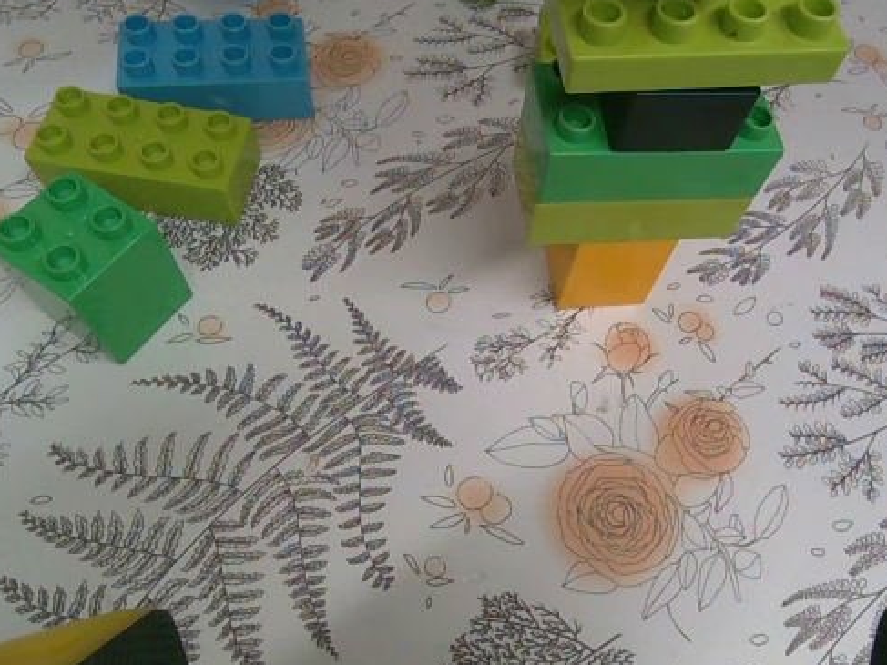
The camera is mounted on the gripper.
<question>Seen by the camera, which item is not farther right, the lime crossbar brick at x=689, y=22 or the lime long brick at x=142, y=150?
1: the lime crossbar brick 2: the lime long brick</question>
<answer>2</answer>
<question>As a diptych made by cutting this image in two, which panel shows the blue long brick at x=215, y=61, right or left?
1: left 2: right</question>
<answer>1</answer>
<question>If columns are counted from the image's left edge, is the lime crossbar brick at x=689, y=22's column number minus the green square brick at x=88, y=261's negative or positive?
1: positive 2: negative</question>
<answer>1</answer>
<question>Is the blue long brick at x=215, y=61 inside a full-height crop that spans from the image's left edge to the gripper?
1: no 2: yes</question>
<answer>2</answer>
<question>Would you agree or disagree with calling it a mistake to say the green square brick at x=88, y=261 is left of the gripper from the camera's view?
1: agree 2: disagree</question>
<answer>2</answer>
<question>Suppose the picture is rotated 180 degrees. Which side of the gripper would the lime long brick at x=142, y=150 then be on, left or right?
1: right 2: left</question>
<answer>1</answer>
